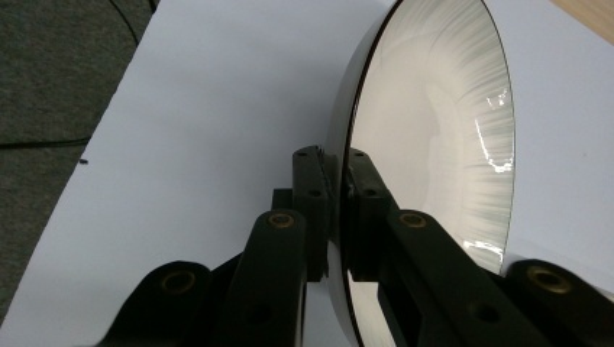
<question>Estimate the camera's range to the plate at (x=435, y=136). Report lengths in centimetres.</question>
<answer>About 18.8 cm</answer>
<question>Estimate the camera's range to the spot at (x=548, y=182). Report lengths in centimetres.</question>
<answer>About 23.3 cm</answer>
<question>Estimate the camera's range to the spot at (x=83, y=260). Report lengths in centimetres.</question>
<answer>About 13.7 cm</answer>
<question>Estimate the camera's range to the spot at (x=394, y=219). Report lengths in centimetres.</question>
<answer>About 7.7 cm</answer>
